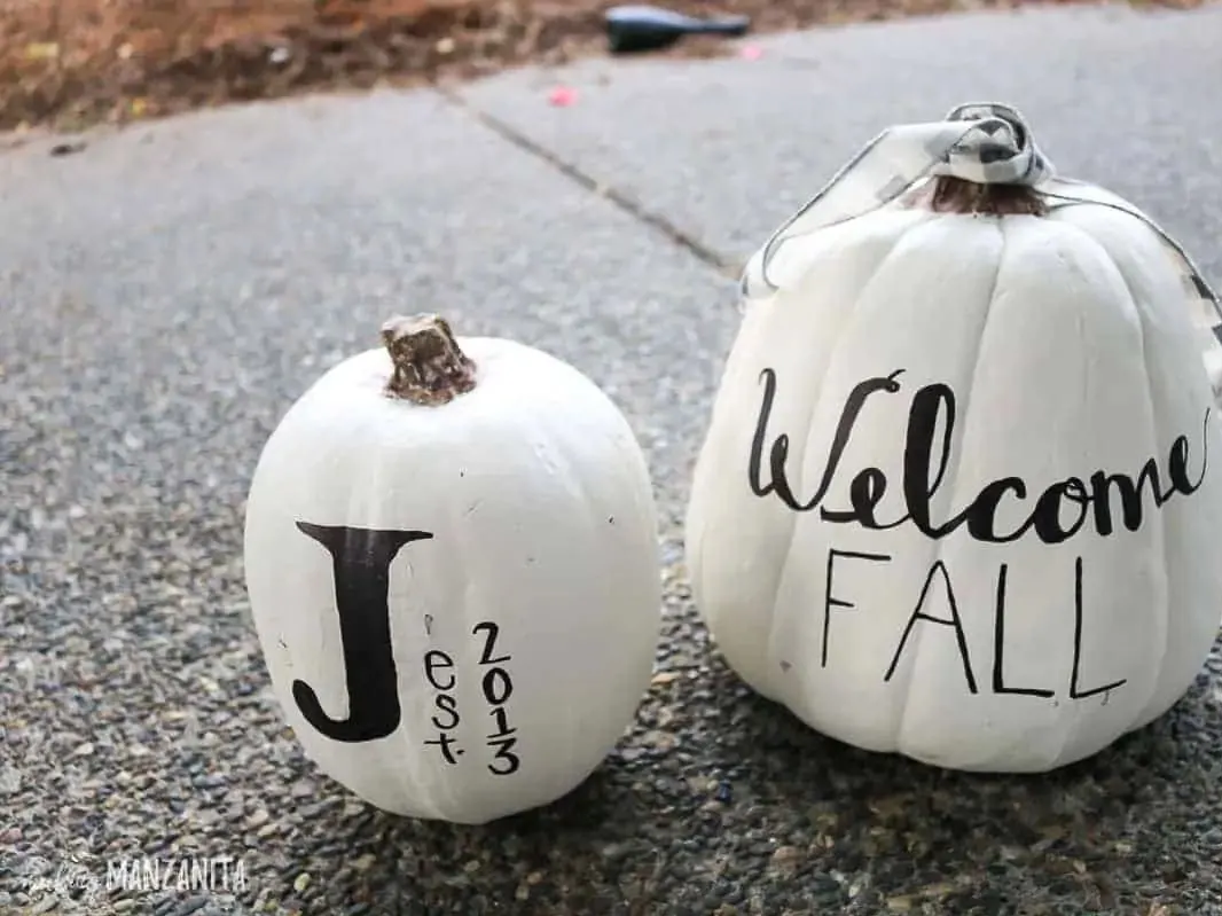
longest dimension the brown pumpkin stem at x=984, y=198 5.0 cm.
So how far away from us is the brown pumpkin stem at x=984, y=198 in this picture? 97.9 cm.
